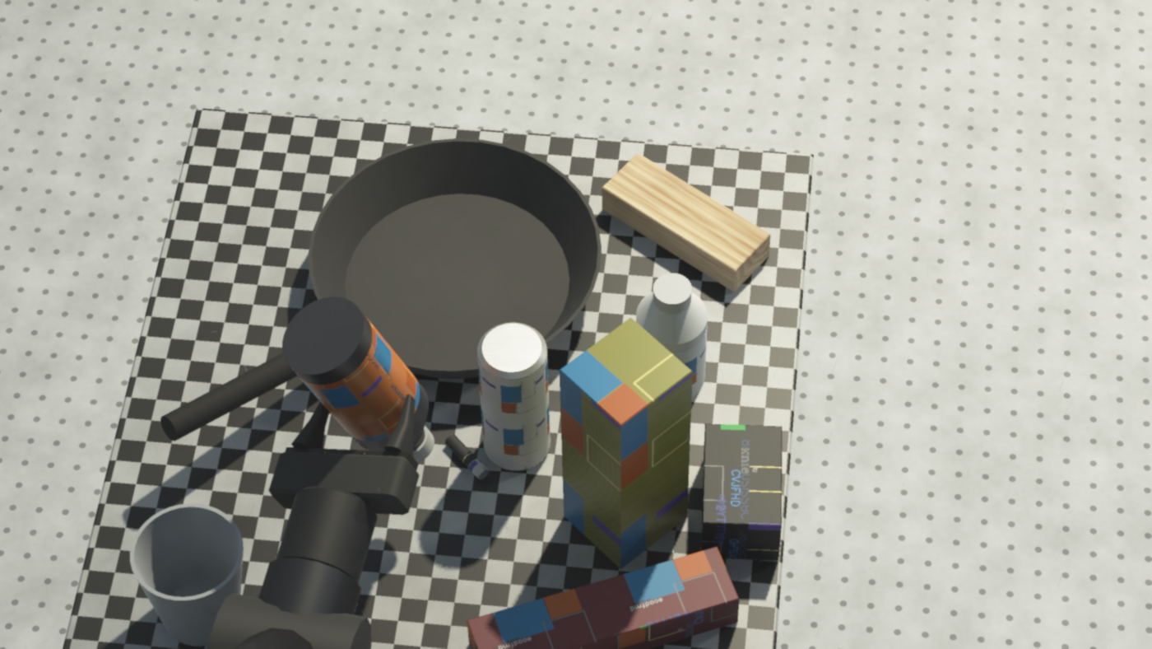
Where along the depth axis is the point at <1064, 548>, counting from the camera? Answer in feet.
From the lens, the point at <1064, 548> is about 9.6 feet away.
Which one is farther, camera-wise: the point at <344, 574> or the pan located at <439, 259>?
As for the point at <344, 574> and the pan located at <439, 259>, the farther away is the pan located at <439, 259>.
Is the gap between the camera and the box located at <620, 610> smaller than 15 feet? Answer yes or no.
Yes
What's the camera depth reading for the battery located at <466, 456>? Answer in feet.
The scene depth at the battery located at <466, 456> is 7.2 feet.
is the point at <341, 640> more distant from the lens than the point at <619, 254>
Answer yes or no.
No
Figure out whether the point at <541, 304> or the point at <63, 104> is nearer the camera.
Of the point at <541, 304> and the point at <63, 104>, the one nearer the lens is the point at <541, 304>.
